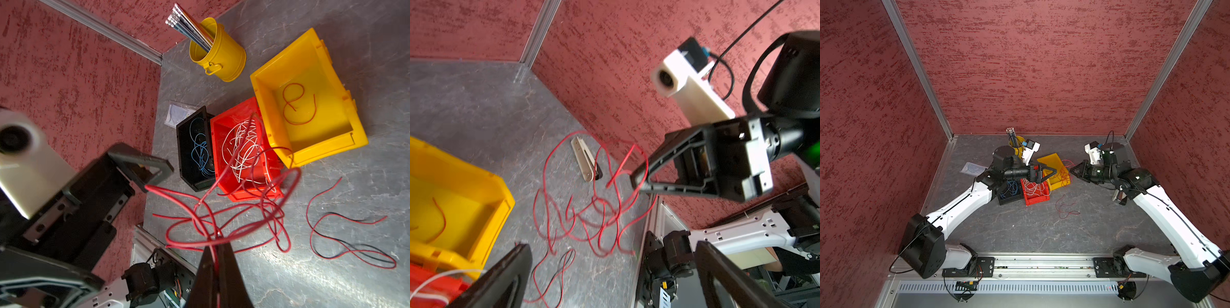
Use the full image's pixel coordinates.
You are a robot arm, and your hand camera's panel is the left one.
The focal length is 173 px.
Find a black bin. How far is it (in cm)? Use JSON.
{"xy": [183, 133], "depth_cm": 49.6}
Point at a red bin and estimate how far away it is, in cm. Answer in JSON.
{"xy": [218, 128], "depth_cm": 40.3}
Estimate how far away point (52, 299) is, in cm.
13.2
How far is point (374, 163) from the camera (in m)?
0.26
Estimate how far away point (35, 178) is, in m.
0.15
